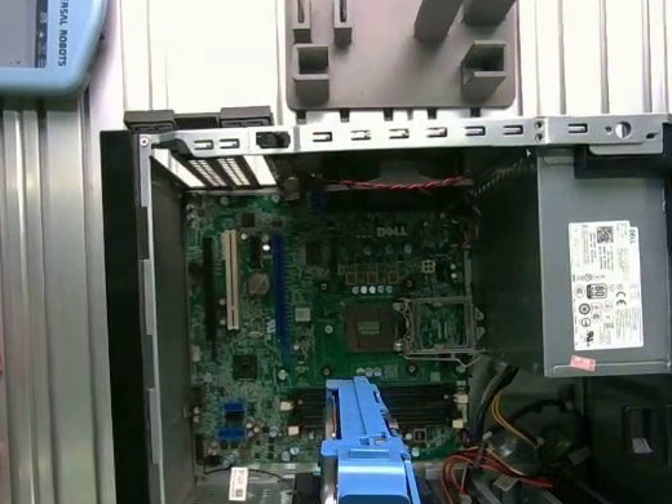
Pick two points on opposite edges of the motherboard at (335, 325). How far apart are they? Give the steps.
Real size ≈ 24.5 cm
Edge pixels: (190, 330), (474, 322)
Size in pixels = √((474 − 190)² + (330 − 322)²) = 284 px
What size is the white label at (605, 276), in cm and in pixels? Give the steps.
Real size ≈ 7.6 cm
Edge pixels: (603, 222), (609, 348)
Size in pixels = √((609 − 603)² + (348 − 222)²) = 126 px
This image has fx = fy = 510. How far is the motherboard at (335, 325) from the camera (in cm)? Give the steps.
Depth = focal length × real size ÷ size in pixels = 510 × 24.5 ÷ 284 = 44.0 cm
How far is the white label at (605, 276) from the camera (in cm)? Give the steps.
Depth = focal length × real size ÷ size in pixels = 510 × 7.6 ÷ 126 = 30.8 cm
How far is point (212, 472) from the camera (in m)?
0.451
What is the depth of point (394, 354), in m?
0.450
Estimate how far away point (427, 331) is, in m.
0.449
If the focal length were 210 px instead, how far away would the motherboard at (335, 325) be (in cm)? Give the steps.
Depth = focal length × real size ÷ size in pixels = 210 × 24.5 ÷ 284 = 18.1 cm
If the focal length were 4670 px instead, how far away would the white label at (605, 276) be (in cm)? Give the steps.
Depth = focal length × real size ÷ size in pixels = 4670 × 7.6 ÷ 126 = 281.7 cm
